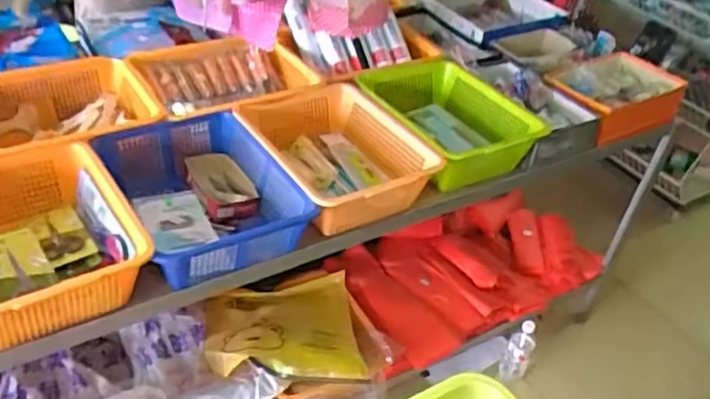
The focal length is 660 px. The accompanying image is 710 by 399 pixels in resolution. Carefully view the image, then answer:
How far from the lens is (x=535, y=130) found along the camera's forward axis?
4.492 feet

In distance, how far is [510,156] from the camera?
52.72 inches

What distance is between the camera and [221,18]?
1.248 meters

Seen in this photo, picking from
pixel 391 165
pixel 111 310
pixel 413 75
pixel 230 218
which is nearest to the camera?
pixel 111 310

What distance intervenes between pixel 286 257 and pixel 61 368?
23.95 inches

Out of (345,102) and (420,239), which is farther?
(420,239)

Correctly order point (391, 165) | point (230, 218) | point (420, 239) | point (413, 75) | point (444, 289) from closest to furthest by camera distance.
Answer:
point (230, 218), point (391, 165), point (413, 75), point (444, 289), point (420, 239)

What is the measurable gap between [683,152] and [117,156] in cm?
202.1

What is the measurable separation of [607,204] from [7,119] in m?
1.626

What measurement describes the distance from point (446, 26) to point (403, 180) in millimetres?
847

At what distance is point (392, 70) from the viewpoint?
1567 millimetres

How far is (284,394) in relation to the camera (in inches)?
55.59

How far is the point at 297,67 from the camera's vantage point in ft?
4.881

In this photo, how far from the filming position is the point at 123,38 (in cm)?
175.5

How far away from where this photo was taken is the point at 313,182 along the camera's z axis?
1294mm

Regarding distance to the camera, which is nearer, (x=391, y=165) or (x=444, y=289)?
(x=391, y=165)

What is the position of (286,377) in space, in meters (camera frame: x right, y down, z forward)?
(-0.145, 0.379, 1.413)

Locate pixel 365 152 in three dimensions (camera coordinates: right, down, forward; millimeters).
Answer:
(22, -99, 1395)

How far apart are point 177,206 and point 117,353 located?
0.530m

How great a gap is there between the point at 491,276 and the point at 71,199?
117.3cm

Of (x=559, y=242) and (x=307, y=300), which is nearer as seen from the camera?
(x=307, y=300)

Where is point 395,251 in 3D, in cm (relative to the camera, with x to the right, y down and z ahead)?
(11.3, 14.3, 183.3)

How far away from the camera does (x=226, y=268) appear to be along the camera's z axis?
1.074 metres
